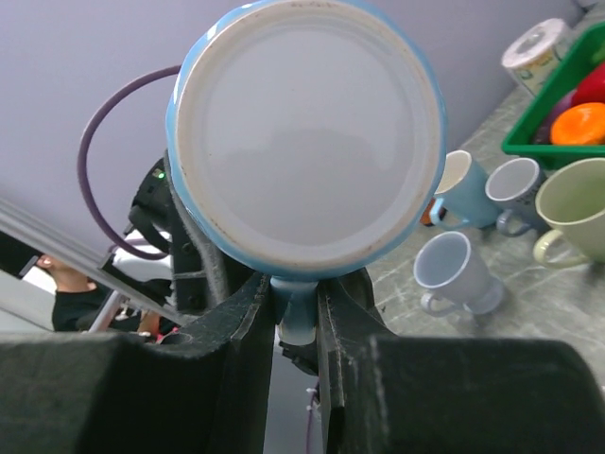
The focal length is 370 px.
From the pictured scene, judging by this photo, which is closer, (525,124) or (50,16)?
(525,124)

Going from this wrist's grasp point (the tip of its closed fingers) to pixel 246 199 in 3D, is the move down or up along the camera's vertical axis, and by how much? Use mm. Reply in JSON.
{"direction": "up", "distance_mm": 25}

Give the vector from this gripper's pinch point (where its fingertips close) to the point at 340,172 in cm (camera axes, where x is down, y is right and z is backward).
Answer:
(-3.3, 1.4, 4.8)

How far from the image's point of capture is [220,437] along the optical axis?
6.8 cm

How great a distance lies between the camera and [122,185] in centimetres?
73.8

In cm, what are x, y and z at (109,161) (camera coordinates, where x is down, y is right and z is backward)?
(-12.4, -38.9, -71.7)

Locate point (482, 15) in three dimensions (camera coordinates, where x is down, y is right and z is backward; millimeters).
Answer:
(-407, 336, -714)

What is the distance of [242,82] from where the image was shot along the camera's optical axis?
0.312 ft

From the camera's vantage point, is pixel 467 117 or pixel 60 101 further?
pixel 467 117

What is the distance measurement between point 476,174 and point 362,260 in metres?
0.487

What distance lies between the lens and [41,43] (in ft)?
2.050

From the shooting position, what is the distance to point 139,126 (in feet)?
2.304

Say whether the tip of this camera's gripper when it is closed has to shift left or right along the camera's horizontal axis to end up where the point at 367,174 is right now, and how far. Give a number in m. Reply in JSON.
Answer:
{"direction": "right", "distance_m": 0.021}

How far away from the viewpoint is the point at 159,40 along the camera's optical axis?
649 millimetres

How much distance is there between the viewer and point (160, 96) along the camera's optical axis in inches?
27.08

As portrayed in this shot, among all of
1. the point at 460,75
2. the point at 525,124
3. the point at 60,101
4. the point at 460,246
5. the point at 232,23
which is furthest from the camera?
the point at 460,75

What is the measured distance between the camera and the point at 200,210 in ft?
0.326

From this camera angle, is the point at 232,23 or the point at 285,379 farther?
the point at 285,379

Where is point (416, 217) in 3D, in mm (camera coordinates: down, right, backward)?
(-2, 30, -105)

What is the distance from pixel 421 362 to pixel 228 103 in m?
0.083

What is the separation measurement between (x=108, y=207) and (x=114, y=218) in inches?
1.04

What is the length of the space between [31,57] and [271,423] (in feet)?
2.577

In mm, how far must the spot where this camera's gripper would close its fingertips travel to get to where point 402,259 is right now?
589

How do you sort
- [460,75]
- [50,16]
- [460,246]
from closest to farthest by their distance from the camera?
[460,246], [50,16], [460,75]

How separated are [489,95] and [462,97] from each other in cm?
6.0

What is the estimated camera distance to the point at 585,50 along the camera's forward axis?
0.572 metres

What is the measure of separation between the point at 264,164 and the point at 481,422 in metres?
0.081
